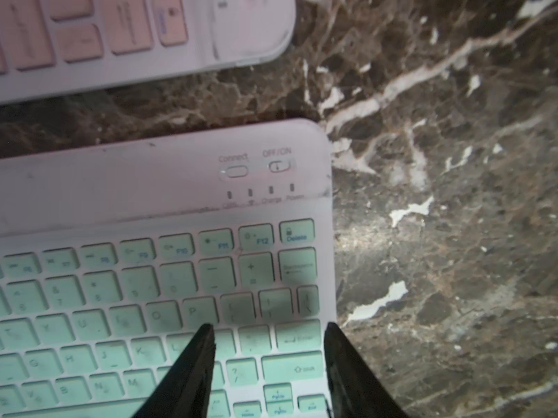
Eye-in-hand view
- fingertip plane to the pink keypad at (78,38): 1.5 inches
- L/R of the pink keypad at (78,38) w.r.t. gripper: left
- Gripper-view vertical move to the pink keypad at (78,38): up
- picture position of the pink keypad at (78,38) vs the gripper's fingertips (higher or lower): higher
